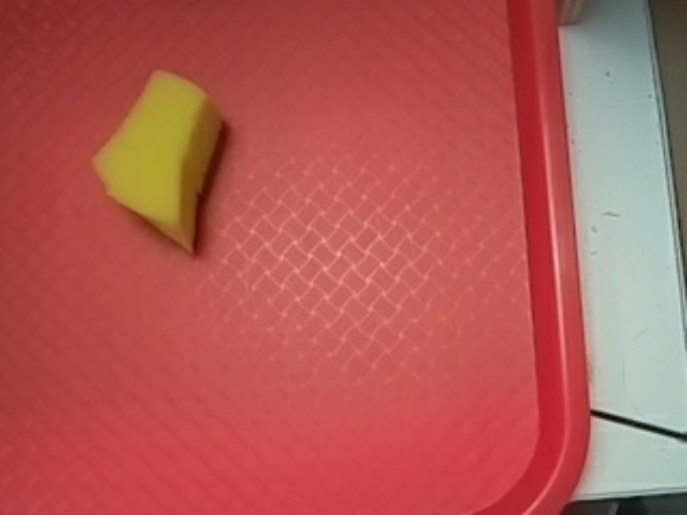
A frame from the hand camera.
Camera distance of point (183, 172)? (in metres) Return JSON.
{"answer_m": 0.284}
How far off is point (533, 151) from whoever took this picture? (in metres) Return JSON.
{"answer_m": 0.294}
Taking depth into account, what's the distance between point (183, 172) and point (320, 172)? (in metres) Return JSON.
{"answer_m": 0.056}
What is the depth value of point (97, 97)? (in metres) Return JSON.
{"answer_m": 0.320}
What is the distance between the camera and point (320, 172)? (in metres) Return JSON.
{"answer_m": 0.305}
Depth of point (172, 312) from the viewer? (in metres) Return JSON.
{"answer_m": 0.298}
